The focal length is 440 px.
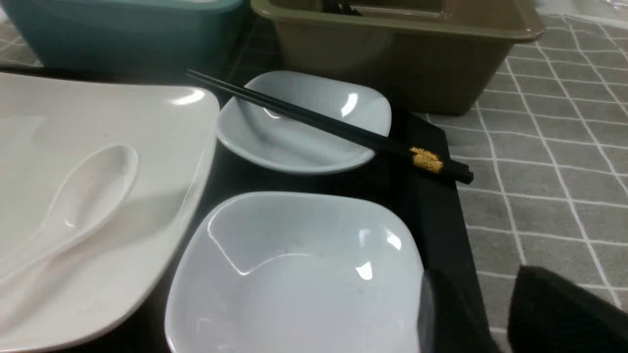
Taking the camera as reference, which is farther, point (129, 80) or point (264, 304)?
point (129, 80)

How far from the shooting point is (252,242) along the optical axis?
265mm

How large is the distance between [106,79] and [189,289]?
0.26m

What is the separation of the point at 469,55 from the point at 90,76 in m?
0.33

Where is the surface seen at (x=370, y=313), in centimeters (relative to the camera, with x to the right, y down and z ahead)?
(2.6, 7.1, 24.5)

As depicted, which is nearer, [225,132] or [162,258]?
[162,258]

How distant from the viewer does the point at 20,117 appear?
0.36 m

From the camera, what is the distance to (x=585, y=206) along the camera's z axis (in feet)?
1.07

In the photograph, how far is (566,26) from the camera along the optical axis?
0.58 meters

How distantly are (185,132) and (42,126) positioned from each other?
116mm

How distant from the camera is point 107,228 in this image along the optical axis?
0.28m

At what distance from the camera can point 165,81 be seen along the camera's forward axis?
1.309 feet

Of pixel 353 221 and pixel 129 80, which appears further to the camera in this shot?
pixel 129 80

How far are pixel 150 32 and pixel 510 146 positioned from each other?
31.3 centimetres

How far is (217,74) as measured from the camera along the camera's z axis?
422 mm

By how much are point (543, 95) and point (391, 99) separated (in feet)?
0.54

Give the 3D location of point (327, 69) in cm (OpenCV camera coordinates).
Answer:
(0.4, -9.8, 38.1)

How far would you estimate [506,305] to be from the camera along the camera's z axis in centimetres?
26.1

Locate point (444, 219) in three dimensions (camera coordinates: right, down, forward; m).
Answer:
(0.073, 0.021, 0.266)

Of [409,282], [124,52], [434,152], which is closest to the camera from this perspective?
[409,282]

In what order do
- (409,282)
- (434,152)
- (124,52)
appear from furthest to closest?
(124,52) → (434,152) → (409,282)

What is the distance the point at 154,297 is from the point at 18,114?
0.22 meters

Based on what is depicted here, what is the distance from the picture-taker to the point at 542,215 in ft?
1.04
